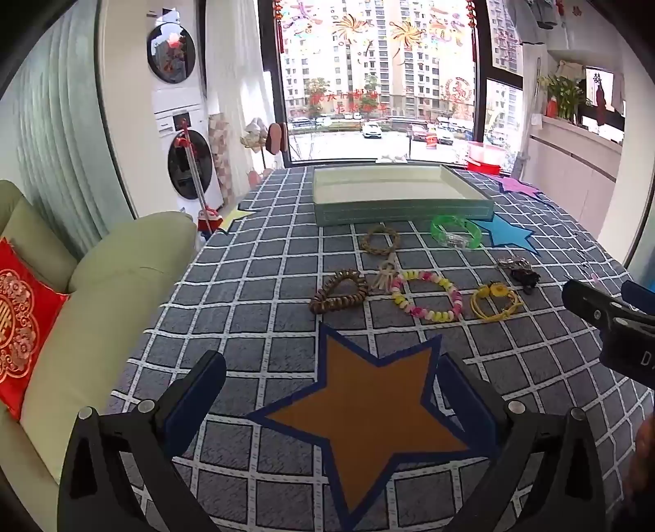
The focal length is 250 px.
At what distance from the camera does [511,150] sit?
168.2cm

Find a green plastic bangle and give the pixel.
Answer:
(455, 232)

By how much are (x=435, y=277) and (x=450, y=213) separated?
0.515 feet

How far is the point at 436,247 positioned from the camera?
0.964 feet

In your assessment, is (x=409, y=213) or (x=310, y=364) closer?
(x=310, y=364)

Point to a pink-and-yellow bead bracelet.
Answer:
(426, 296)

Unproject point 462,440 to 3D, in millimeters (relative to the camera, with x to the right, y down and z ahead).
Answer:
(88, 106, 125)

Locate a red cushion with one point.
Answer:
(21, 327)

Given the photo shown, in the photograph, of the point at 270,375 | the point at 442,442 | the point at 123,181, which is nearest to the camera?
the point at 442,442

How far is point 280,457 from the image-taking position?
0.129m

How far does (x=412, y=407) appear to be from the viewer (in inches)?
5.93

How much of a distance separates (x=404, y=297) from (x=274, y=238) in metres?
0.192

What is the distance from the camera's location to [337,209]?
1.086ft

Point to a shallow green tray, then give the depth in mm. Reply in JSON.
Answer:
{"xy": [401, 211], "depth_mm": 337}

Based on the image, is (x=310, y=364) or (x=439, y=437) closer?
(x=439, y=437)

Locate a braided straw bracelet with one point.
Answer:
(380, 240)

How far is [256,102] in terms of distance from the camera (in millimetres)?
1612

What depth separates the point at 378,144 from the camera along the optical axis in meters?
1.943

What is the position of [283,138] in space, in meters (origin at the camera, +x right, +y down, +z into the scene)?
(-0.353, -1.068, 1.679)

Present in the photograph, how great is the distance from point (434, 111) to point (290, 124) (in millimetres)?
1258

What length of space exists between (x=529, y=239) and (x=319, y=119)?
2.069 meters

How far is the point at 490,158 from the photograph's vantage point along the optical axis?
152.7cm

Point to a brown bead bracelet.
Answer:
[339,291]
